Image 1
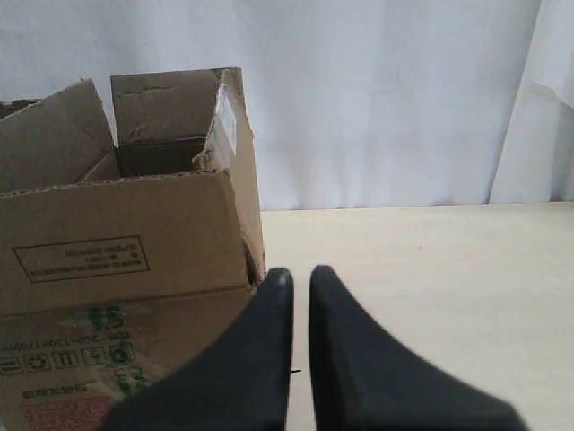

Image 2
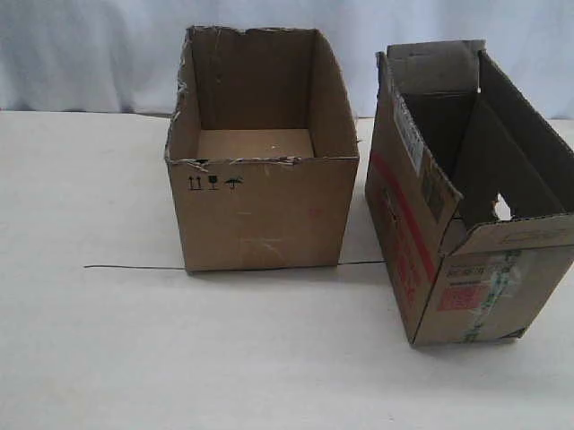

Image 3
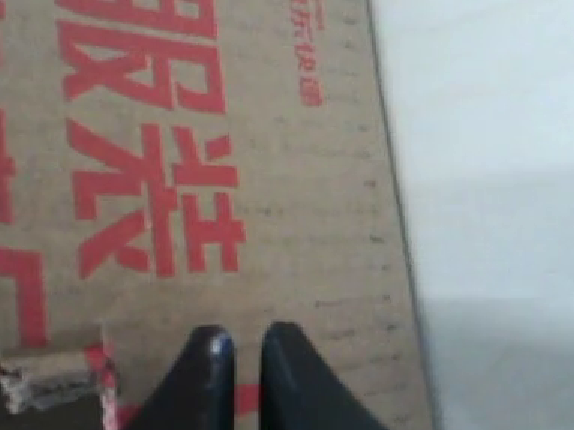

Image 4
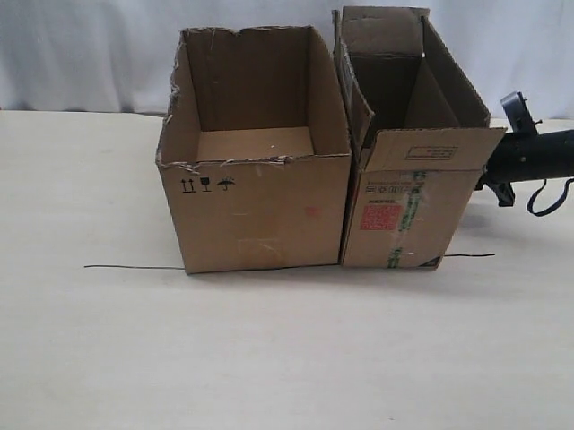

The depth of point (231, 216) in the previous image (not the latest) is 138mm.
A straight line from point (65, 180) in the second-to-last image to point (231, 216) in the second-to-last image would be 34mm long.
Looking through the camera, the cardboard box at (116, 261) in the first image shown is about 191mm away.
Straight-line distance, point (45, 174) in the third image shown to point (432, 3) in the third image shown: 100mm.
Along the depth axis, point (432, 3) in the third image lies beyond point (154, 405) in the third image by 83mm.
